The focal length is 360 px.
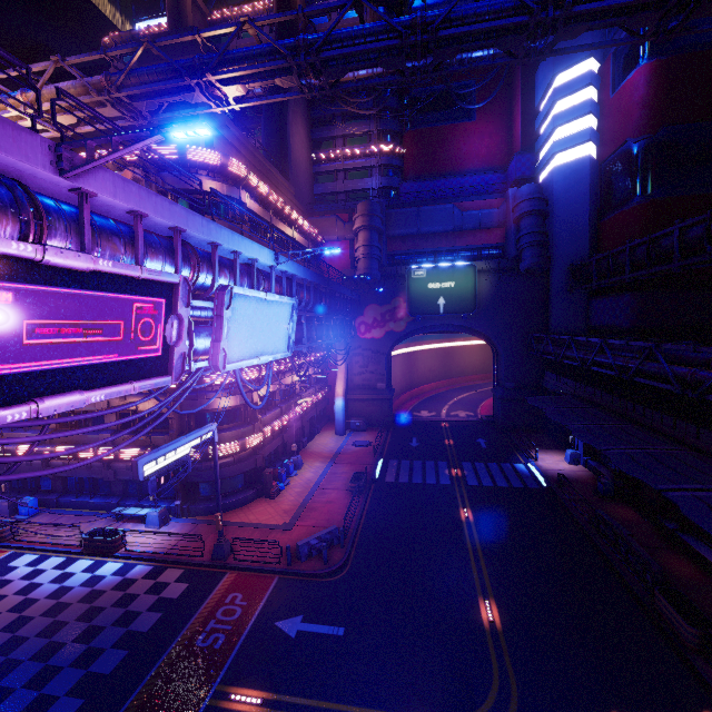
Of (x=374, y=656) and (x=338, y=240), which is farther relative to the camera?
(x=338, y=240)

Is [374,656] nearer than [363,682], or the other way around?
[363,682]

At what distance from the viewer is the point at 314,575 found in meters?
17.5

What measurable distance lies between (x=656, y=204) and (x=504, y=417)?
76.2ft

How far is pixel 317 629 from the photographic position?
47.4ft

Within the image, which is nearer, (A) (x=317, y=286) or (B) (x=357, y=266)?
(A) (x=317, y=286)

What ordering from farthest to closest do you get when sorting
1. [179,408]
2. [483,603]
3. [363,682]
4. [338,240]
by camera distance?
[338,240], [179,408], [483,603], [363,682]

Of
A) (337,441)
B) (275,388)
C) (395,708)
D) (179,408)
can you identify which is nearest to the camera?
(395,708)

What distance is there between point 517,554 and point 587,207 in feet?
106

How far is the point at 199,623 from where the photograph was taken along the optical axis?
15.0 m

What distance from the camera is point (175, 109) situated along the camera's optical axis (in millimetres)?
22531

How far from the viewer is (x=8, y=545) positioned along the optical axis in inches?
820

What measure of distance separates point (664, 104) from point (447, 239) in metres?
20.1

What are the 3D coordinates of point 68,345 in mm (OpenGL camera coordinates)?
(-5740, 211, -7105)

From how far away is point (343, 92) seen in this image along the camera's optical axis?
46.8 m

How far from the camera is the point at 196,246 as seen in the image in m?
13.3

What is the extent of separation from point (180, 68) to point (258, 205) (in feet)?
37.3

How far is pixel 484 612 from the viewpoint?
1498 centimetres

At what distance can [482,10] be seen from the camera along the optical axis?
46.5 ft

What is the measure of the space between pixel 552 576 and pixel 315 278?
2105 centimetres

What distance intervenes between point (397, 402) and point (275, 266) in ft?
125

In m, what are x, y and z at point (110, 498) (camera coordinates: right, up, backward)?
(-16.86, -9.83, -24.47)

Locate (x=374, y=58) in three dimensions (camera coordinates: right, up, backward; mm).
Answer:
(842, 13649, -16328)
